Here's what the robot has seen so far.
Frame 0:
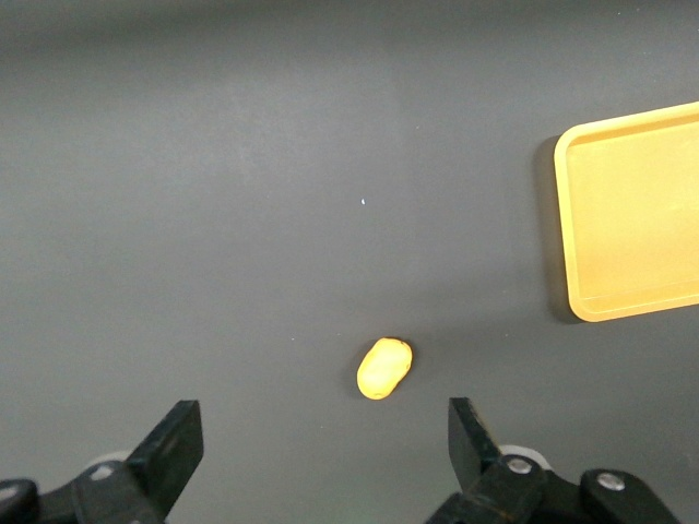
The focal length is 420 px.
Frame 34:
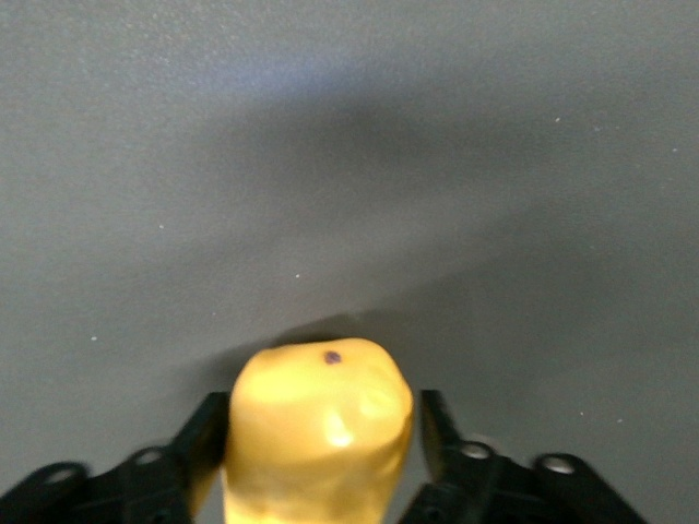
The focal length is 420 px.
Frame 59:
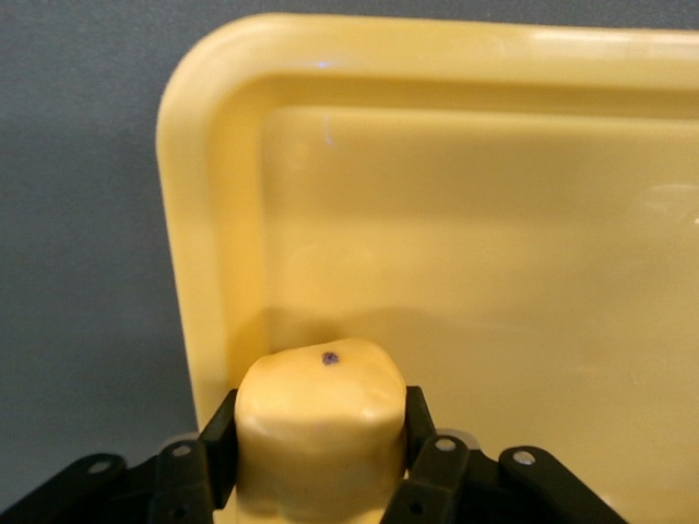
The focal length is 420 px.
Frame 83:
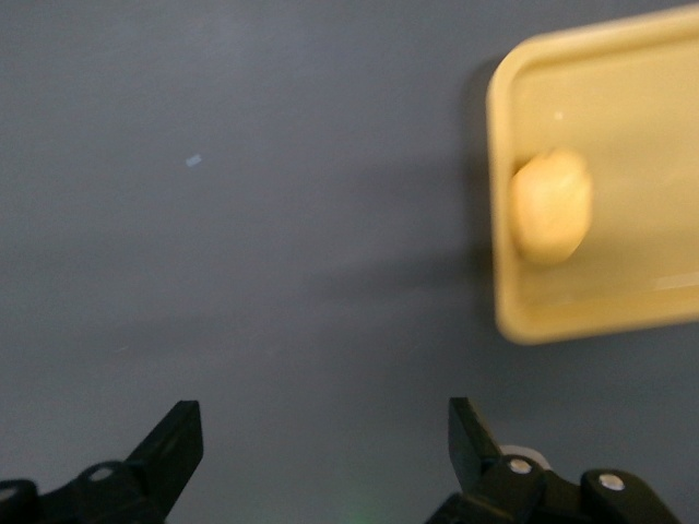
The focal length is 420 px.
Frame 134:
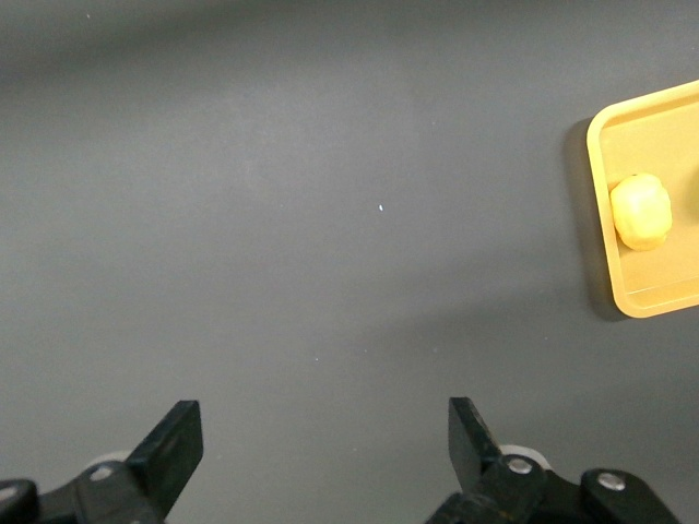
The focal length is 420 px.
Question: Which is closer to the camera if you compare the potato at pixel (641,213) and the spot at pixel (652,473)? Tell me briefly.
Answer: The potato at pixel (641,213).

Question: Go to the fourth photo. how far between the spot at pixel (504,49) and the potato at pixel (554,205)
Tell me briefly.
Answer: roughly 13.2 centimeters

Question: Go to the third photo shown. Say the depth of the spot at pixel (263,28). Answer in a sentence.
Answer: The camera is 11.0 centimeters from the spot at pixel (263,28).

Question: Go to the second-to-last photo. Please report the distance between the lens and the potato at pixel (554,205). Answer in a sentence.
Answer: Its depth is about 33.3 centimeters.

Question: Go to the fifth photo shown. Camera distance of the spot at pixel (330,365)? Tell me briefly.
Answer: Looks like 57.5 centimeters.

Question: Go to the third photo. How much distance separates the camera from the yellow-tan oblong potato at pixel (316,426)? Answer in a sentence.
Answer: That's 12.4 centimeters.

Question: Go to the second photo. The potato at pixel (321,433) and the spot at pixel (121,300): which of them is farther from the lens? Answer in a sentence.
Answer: The more distant is the spot at pixel (121,300).

